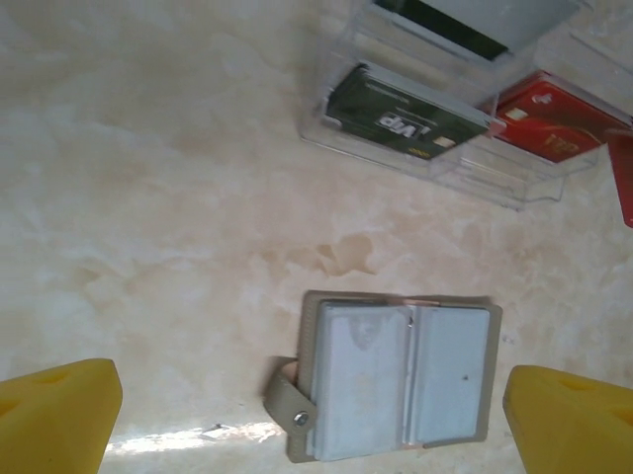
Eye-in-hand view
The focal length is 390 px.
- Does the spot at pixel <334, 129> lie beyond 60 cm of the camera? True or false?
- False
